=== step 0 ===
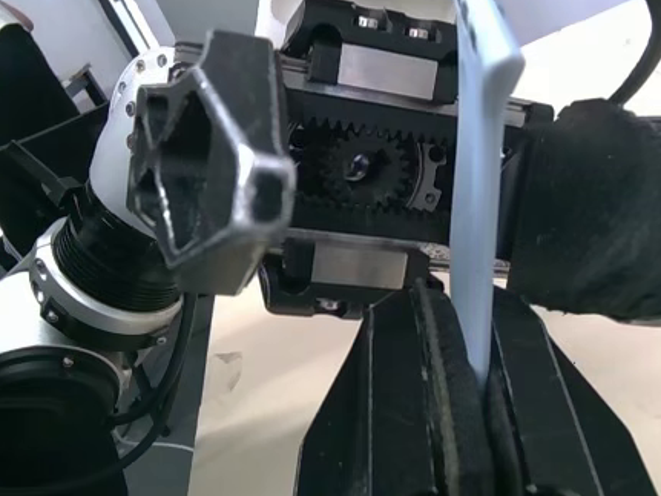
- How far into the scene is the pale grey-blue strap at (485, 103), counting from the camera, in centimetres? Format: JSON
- {"estimate_cm": 6.6}
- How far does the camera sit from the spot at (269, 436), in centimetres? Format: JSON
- {"estimate_cm": 32.1}
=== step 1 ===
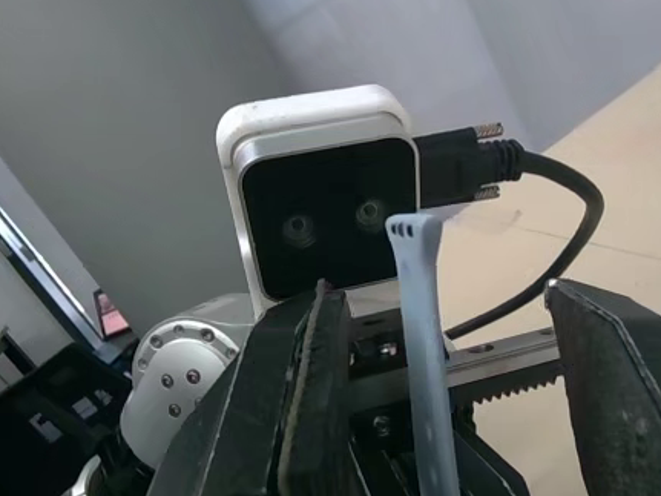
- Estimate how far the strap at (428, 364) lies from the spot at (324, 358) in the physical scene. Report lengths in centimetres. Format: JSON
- {"estimate_cm": 4.1}
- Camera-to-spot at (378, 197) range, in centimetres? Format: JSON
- {"estimate_cm": 14.2}
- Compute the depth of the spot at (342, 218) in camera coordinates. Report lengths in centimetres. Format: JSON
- {"estimate_cm": 14.2}
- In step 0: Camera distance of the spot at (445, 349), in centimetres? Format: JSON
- {"estimate_cm": 6.9}
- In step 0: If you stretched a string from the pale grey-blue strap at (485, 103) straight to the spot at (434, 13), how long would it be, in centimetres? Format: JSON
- {"estimate_cm": 6.8}
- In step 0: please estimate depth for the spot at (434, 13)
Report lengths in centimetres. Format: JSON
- {"estimate_cm": 12.5}
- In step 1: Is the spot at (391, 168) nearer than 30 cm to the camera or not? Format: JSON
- {"estimate": true}
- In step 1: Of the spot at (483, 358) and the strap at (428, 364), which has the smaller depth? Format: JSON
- {"estimate": "strap at (428, 364)"}
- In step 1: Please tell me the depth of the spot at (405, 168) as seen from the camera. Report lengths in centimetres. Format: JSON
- {"estimate_cm": 14.0}
